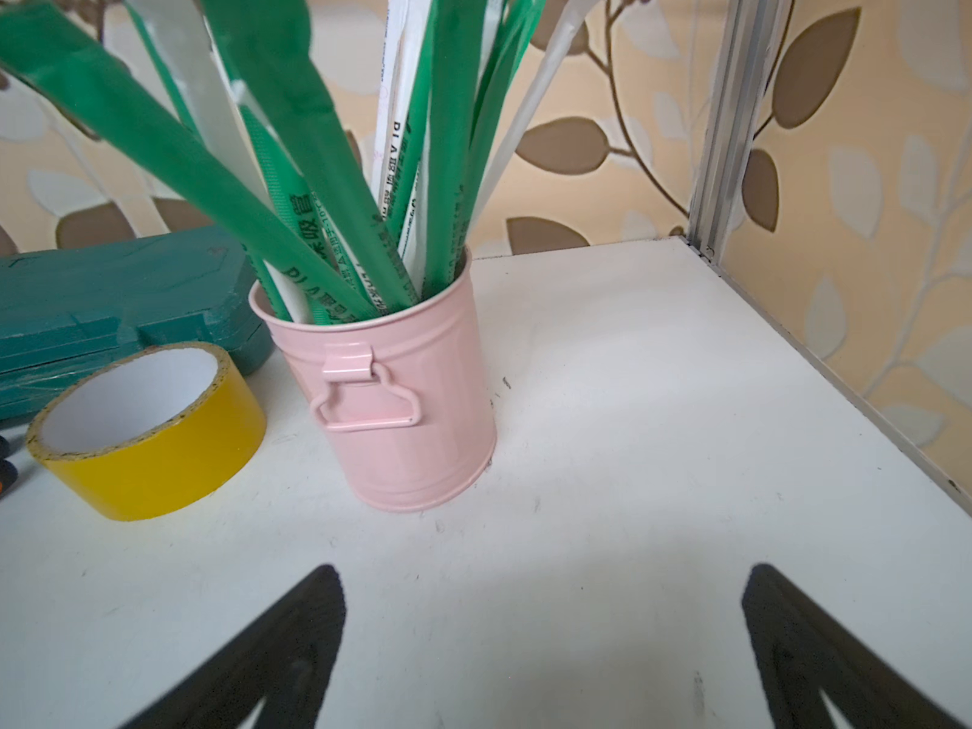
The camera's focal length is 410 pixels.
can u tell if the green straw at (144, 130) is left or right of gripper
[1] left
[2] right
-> 1
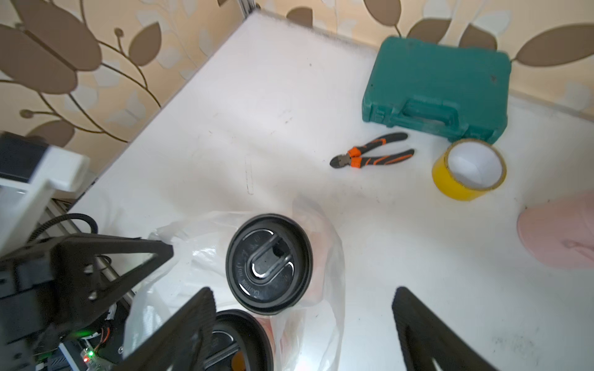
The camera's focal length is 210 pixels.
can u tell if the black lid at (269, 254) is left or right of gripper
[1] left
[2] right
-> 1
